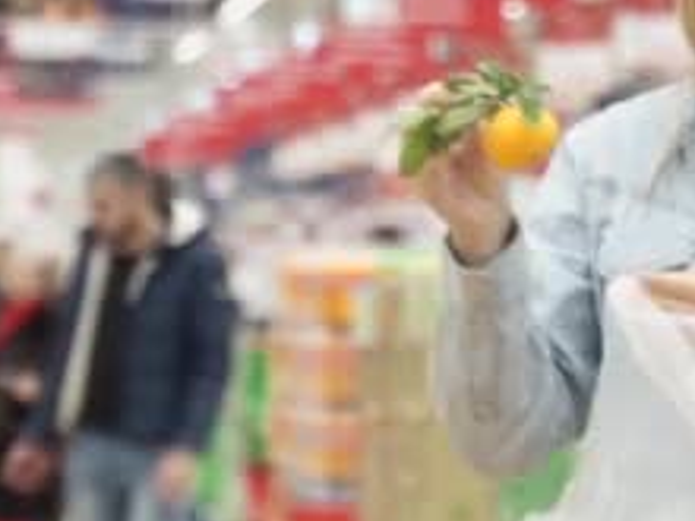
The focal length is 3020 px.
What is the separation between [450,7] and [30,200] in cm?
1550

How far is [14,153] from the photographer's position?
3781 cm

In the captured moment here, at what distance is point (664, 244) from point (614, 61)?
20340 mm

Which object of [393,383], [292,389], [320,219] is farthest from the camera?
[320,219]

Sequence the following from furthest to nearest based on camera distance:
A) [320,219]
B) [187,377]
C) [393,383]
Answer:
[320,219], [393,383], [187,377]

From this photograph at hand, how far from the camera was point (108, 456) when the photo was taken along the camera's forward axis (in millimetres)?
8501

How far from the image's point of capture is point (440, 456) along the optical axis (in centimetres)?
1091

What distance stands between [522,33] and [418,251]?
2504 centimetres

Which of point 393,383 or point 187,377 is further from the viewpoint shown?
point 393,383

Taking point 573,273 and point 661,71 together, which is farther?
point 661,71

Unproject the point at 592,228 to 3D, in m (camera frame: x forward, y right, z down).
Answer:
(2.67, 0.22, -0.03)

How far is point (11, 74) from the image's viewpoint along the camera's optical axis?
4568 centimetres

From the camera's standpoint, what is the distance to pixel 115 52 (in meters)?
45.0

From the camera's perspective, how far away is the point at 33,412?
31.3 feet

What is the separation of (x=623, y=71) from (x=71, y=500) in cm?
1681

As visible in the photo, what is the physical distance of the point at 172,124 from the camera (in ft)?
175

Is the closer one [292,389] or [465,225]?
[465,225]

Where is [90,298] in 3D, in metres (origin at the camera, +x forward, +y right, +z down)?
(8.62, -0.73, 0.11)

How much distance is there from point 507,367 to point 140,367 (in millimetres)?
6119

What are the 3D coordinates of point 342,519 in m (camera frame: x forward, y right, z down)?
(13.26, -0.02, 1.14)

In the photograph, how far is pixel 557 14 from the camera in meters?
23.3

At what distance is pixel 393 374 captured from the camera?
11777 millimetres

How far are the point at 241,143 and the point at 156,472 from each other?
40.6m
